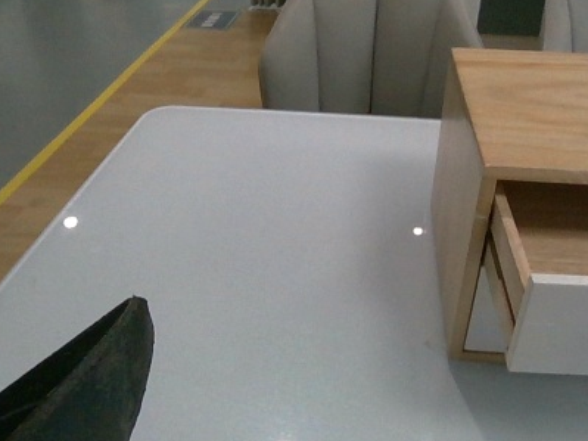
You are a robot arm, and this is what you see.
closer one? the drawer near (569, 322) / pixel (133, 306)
Pixel (133, 306), it seems.
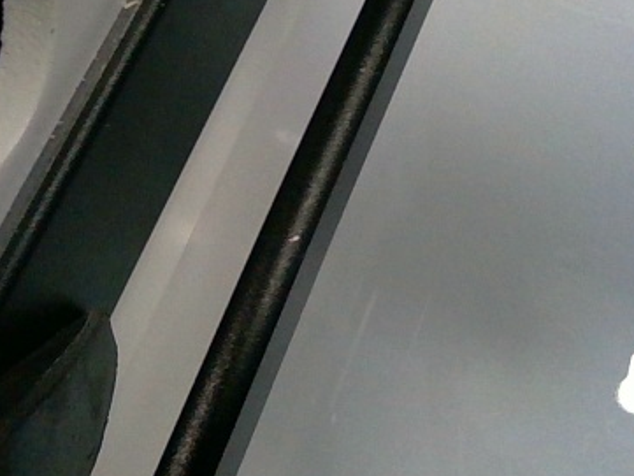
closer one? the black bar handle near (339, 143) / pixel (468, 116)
The black bar handle near (339, 143), it seems.
